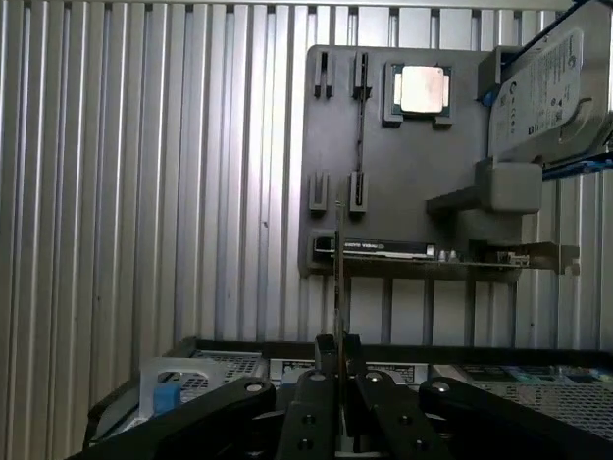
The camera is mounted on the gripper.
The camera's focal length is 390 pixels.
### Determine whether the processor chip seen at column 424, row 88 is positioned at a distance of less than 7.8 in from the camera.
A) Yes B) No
B) No

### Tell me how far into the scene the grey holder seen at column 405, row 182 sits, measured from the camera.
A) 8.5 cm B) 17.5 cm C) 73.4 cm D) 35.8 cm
D) 35.8 cm

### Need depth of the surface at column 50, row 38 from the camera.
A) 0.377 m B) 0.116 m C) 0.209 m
A) 0.377 m

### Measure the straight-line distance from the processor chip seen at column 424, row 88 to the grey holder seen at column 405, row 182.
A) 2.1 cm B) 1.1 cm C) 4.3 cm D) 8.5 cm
D) 8.5 cm

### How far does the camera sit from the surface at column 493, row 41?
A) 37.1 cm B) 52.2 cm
A) 37.1 cm

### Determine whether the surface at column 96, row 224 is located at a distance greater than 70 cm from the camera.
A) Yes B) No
B) No

